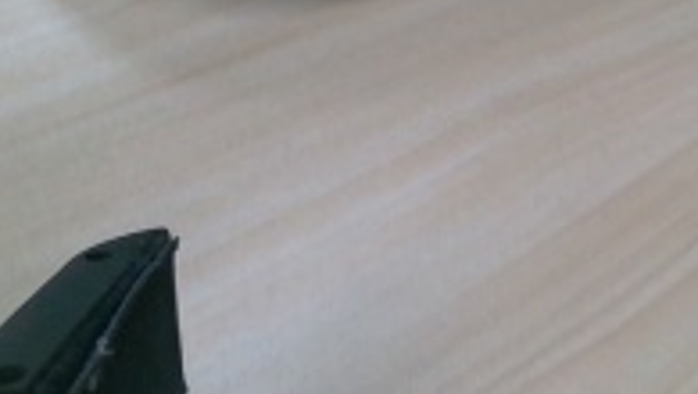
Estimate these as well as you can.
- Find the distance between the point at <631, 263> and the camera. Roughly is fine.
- 7 in
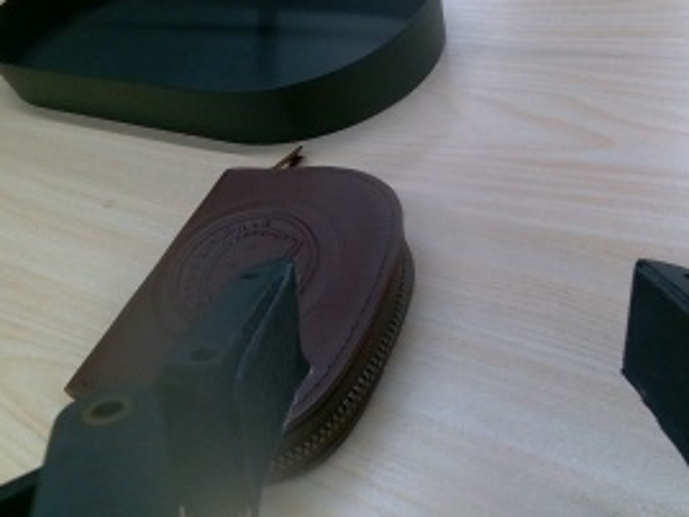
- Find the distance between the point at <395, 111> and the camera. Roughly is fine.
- 10 in
